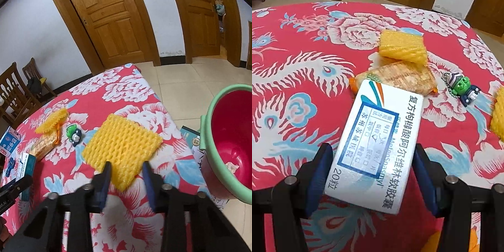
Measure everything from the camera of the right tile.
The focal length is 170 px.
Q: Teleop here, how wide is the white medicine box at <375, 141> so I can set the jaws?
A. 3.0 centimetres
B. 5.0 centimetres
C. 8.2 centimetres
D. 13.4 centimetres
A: B
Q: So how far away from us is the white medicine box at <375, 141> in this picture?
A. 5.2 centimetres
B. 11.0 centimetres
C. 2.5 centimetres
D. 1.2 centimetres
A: B
